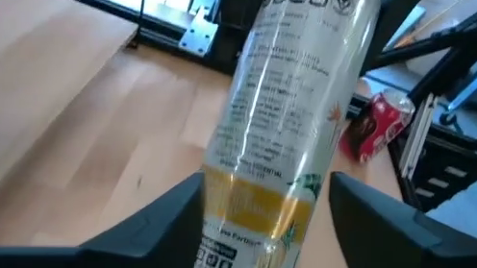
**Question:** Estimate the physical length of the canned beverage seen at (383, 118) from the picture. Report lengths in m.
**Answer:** 0.129

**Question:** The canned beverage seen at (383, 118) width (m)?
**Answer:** 0.062

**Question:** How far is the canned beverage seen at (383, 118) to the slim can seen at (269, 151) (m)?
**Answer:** 0.396

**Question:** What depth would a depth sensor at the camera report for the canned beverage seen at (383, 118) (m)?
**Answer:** 0.461

